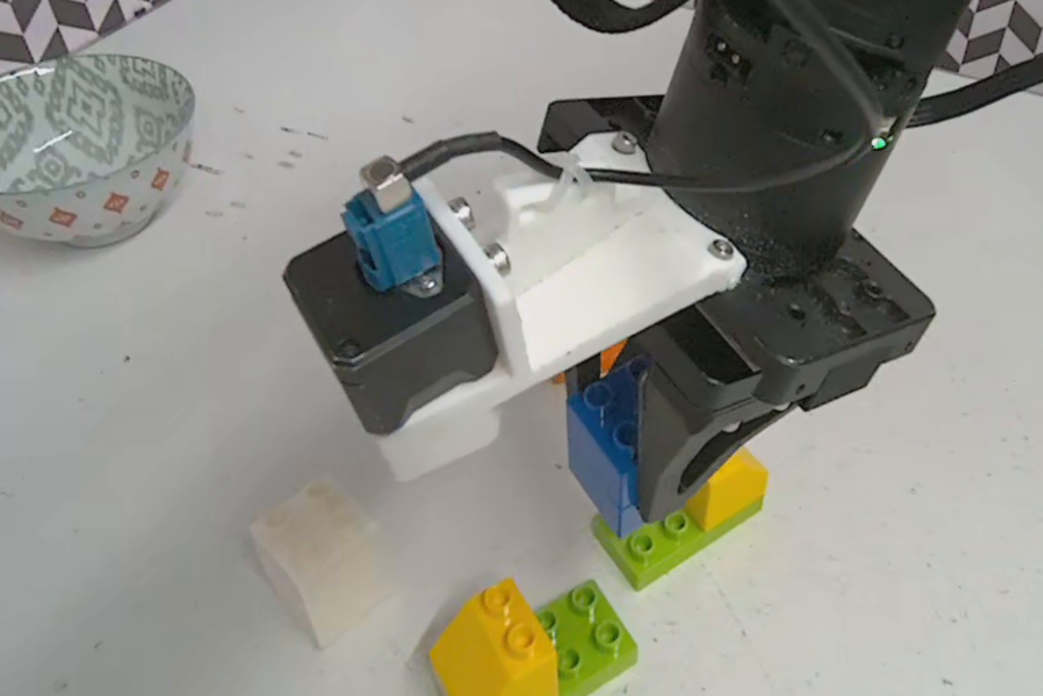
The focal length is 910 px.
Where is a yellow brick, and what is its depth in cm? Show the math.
Location: (497, 654)
Edge pixels: (442, 694), (548, 635)
Size in the image = sqrt((548 - 442)^2 + (694 - 635)^2) = 121 px
True size ≈ 3.9 cm
Distance = focal length * true size / size in the image = 910 * 3.9 / 121 = 29.3 cm
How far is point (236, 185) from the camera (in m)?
0.49
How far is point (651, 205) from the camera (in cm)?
21.6
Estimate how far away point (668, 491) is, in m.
0.27
